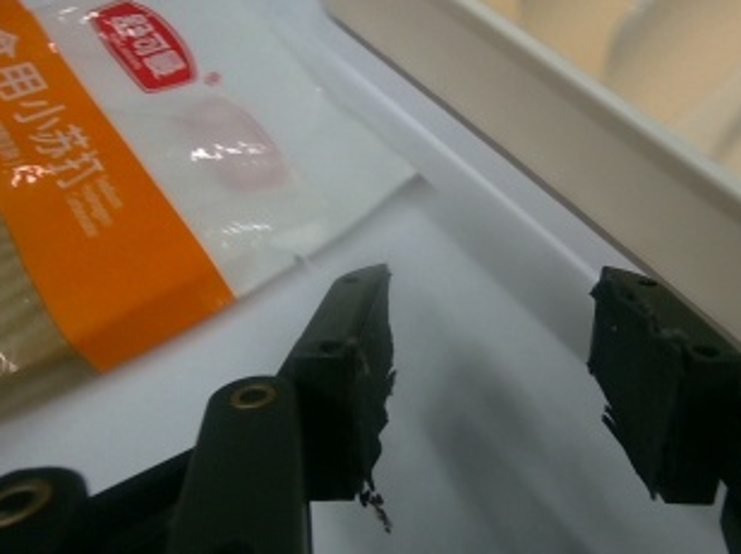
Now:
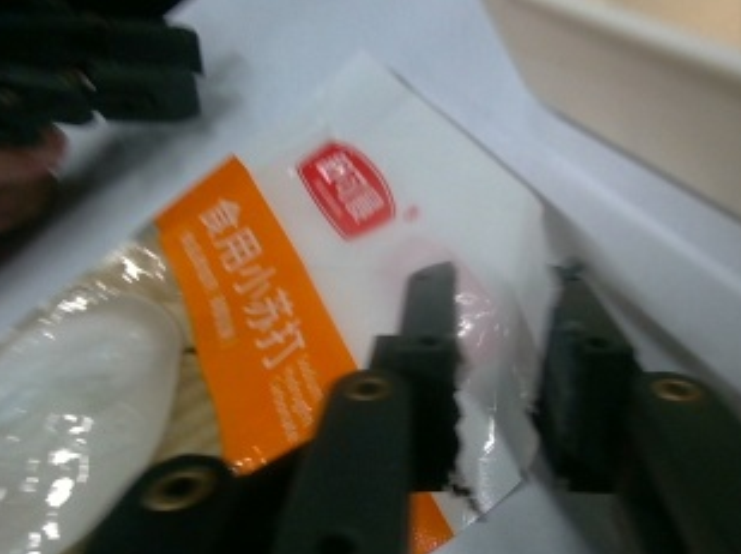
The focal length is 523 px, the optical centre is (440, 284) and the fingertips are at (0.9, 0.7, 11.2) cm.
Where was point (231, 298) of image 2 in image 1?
[11, 125]
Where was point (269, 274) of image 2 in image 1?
[58, 110]
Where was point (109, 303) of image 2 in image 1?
out of view
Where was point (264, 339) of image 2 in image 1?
[57, 164]
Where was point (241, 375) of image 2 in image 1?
[30, 189]
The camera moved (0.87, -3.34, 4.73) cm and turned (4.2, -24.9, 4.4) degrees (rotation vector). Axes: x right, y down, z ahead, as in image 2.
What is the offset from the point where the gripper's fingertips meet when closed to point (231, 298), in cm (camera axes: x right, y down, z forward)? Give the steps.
In image 1: (11, 125)
Lens distortion: small
Corrected for the turn = (11, 125) rotated by (-4.2, 24.9, -4.4) degrees = (302, 212)
Parallax in y = 212 - 298 = -86 px
Pixels from centre = 212 - 284 = -72 px
Depth = (focal length * move down - pixels from centre * move ahead) / parallax = (523 * (-3.34) - (-72) * 4.73) / (-86) = (-1746.82 - (-340.56)) / (-86) = -1406.26 / (-86) = 16.4 cm
Right of the camera = (x - centre x) * depth / focal length = (231 - 440) * 16.4 / 523 = -6.6 cm
Down from the camera = (y - centre y) * depth / focal length = (298 - 284) * 16.4 / 523 = 0.4 cm
From the fingertips = (right, down, depth) - fingertips = (-6.6, 0.4, 16.4) - (0.9, 0.7, 11.2) = (-7.5, -0.3, 5.2) cm
Between the fingers? no
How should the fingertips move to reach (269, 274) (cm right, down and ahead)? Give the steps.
In image 1: (58, 110)
Lens distortion: small
Corrected for the turn = (58, 110) rotated by (-4.2, 24.9, -4.4) degrees = (331, 195)
Parallax in y = 195 - 274 = -79 px
Pixels from centre = 195 - 284 = -89 px
Depth = (focal length * move down - pixels from centre * move ahead) / parallax = (523 * (-3.34) - (-89) * 4.73) / (-79) = (-1746.82 - (-420.97)) / (-79) = -1325.85 / (-79) = 16.8 cm
Right of the camera = (x - centre x) * depth / focal length = (269 - 440) * 16.8 / 523 = -5.5 cm
Down from the camera = (y - centre y) * depth / focal length = (274 - 284) * 16.8 / 523 = -0.3 cm
From the fingertips = (right, down, depth) - fingertips = (-5.5, -0.3, 16.8) - (0.9, 0.7, 11.2) = (-6.4, -1.0, 5.6) cm
Between the fingers? no
